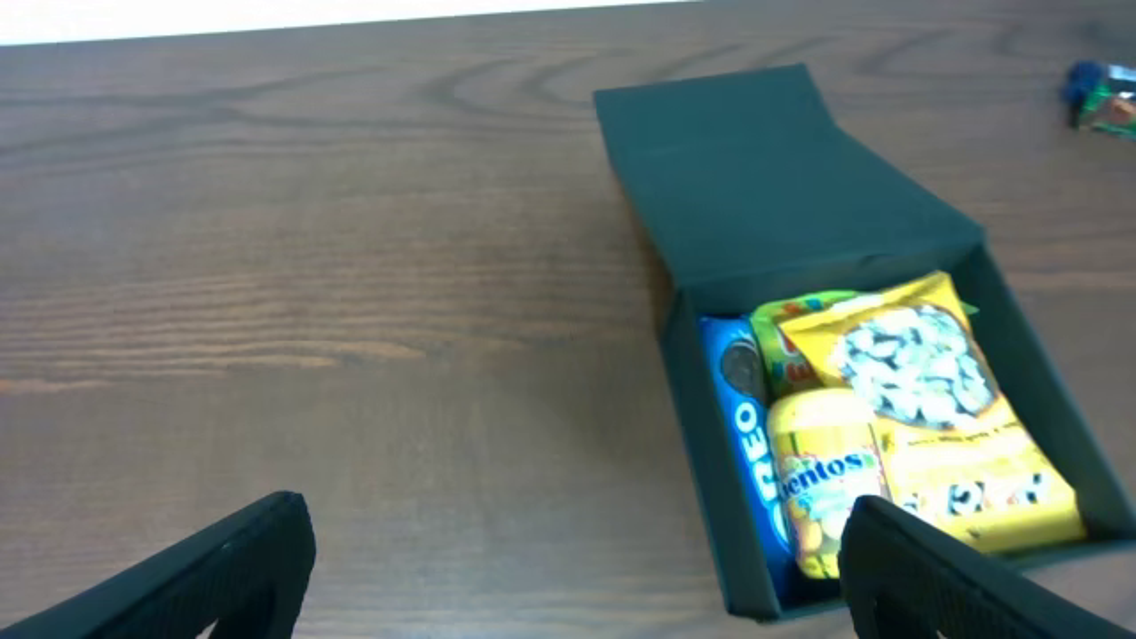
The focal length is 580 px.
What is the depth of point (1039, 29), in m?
0.549
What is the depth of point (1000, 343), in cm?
35.0
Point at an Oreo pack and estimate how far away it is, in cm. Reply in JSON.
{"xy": [728, 334], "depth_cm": 36.3}
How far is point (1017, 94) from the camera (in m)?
0.512
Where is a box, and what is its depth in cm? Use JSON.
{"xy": [783, 215], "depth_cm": 39.1}
